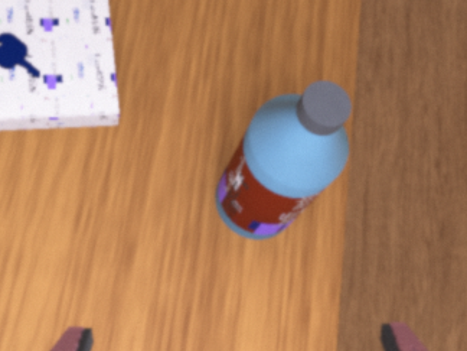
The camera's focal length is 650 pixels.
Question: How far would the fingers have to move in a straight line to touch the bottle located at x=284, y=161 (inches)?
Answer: about 10.2 inches

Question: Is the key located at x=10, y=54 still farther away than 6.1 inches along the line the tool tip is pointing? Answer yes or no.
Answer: yes

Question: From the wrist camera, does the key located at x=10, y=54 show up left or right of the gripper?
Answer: left

